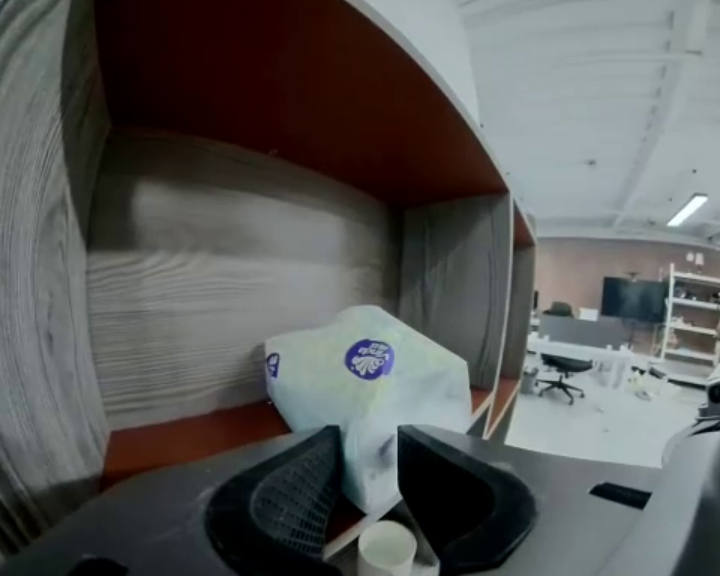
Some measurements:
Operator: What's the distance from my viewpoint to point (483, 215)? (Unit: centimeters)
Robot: 21.6
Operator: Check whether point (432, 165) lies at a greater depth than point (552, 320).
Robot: No.
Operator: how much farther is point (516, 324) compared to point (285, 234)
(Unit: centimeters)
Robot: 20.5
